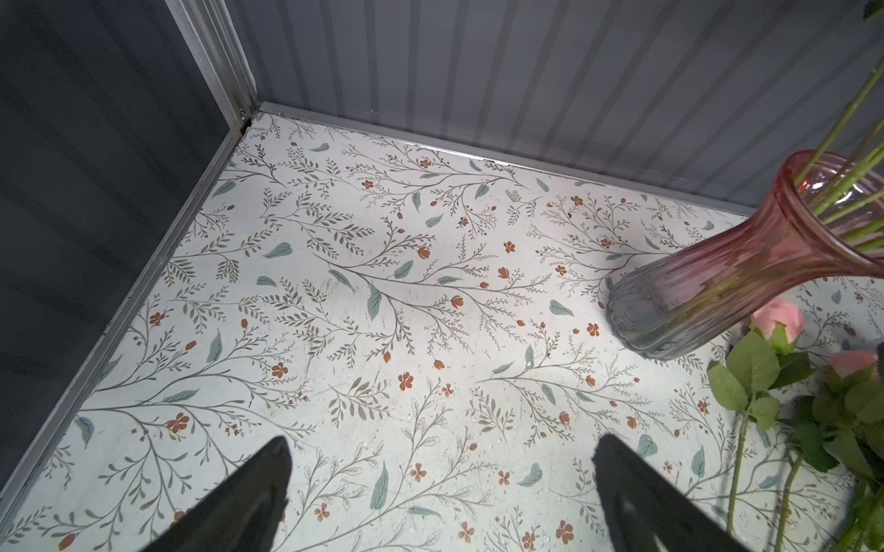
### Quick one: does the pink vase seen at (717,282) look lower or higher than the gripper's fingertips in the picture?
higher

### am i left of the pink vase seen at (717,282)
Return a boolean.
true

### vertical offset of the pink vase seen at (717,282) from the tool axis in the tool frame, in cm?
down by 3.9 centimetres

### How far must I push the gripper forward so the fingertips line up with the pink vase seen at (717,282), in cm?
17.9 centimetres

